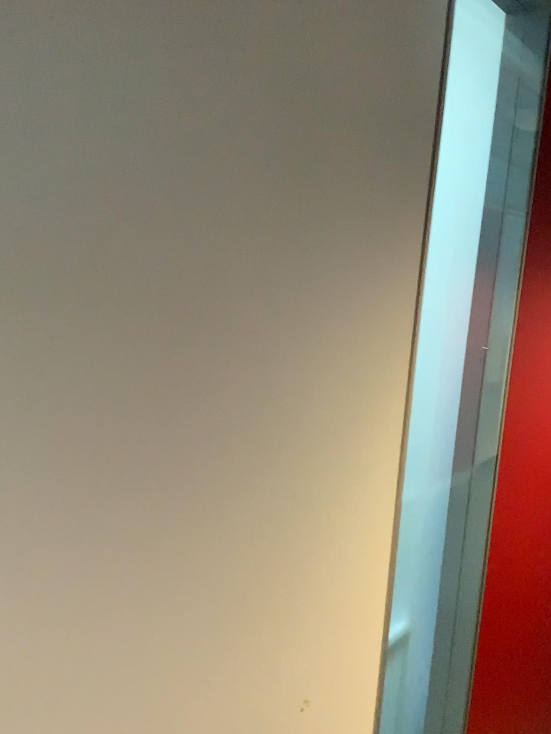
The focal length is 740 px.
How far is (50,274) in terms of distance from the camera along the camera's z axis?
22.1 inches

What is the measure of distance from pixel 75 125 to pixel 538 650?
2.08m

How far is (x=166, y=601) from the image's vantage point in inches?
28.7

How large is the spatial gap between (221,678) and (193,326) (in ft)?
1.32

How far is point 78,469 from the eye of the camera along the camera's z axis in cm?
61

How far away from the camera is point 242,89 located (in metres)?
0.71

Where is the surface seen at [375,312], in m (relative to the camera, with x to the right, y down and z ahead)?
(0.13, -0.07, 1.00)

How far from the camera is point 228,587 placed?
32.0 inches

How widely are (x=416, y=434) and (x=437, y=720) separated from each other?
64 centimetres

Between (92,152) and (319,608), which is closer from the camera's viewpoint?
(92,152)

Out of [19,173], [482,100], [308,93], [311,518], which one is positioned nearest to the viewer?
[19,173]

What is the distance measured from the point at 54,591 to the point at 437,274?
1091 mm

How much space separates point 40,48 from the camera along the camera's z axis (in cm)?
53

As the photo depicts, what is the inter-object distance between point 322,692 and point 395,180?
711 mm

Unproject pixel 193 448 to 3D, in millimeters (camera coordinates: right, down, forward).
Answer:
(-80, 80, 731)

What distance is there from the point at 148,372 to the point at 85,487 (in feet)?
0.37

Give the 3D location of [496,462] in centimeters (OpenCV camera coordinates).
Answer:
(47, 20, 156)

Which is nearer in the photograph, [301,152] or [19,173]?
[19,173]

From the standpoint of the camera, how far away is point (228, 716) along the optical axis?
848mm

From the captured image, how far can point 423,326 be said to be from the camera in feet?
4.93

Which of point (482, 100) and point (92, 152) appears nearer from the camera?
point (92, 152)

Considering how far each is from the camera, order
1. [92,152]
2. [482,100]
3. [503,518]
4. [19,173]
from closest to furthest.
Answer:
1. [19,173]
2. [92,152]
3. [482,100]
4. [503,518]

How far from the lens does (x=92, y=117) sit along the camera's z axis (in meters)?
0.57
